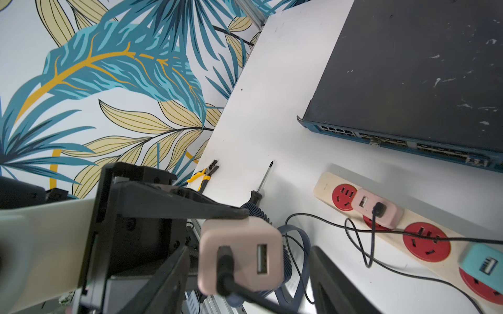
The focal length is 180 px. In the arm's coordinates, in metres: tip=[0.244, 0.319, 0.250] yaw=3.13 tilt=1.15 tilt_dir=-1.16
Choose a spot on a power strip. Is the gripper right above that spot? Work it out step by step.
Power strip: at (425, 248)
Spot straight below the gripper: (362, 261)
Offset right in the image ≈ 0.071 m
Offset up in the image ≈ 0.011 m
Image right, in the arm's axes = (cos(yaw), sin(yaw)) = (cos(3.13), sin(3.13)) = (-1.000, 0.012)
Image up, in the arm's axes = (-sin(yaw), cos(yaw)) = (-0.012, -1.000)
Move = offset right × image right + offset up × image up = 0.071 × (-1.000, 0.012) + 0.011 × (-0.012, -1.000) = (-0.071, -0.010) m
Goal = tip + move = (0.244, 0.319) + (-0.071, -0.010) = (0.173, 0.309) m
Distance to move = √((-0.071)² + (-0.010)²) = 0.072 m
Lined up (within 0.02 m)? 0.072 ≥ 0.02, so no
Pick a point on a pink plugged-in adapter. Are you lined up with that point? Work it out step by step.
Pink plugged-in adapter: at (392, 214)
Spot straight below the gripper: (362, 261)
Offset right in the image ≈ 0.057 m
Offset up in the image ≈ 0.039 m
Image right, in the arm's axes = (cos(yaw), sin(yaw)) = (cos(3.13), sin(3.13)) = (-1.000, 0.012)
Image up, in the arm's axes = (-sin(yaw), cos(yaw)) = (-0.012, -1.000)
Move = offset right × image right + offset up × image up = 0.057 × (-1.000, 0.012) + 0.039 × (-0.012, -1.000) = (-0.057, -0.038) m
Goal = tip + move = (0.244, 0.319) + (-0.057, -0.038) = (0.187, 0.281) m
Distance to move = √((-0.057)² + (-0.038)²) = 0.069 m
Lined up (within 0.02 m)? 0.069 ≥ 0.02, so no
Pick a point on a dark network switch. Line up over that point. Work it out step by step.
Dark network switch: at (408, 67)
Spot straight below the gripper: (362, 261)
Offset right in the image ≈ 0.131 m
Offset up in the image ≈ 0.219 m
Image right, in the arm's axes = (cos(yaw), sin(yaw)) = (cos(3.13), sin(3.13)) = (-1.000, 0.012)
Image up, in the arm's axes = (-sin(yaw), cos(yaw)) = (-0.012, -1.000)
Move = offset right × image right + offset up × image up = 0.131 × (-1.000, 0.012) + 0.219 × (-0.012, -1.000) = (-0.134, -0.217) m
Goal = tip + move = (0.244, 0.319) + (-0.134, -0.217) = (0.110, 0.102) m
Distance to move = √((-0.134)² + (-0.217)²) = 0.255 m
Lined up before the move (within 0.02 m)? 0.255 ≥ 0.02, so no
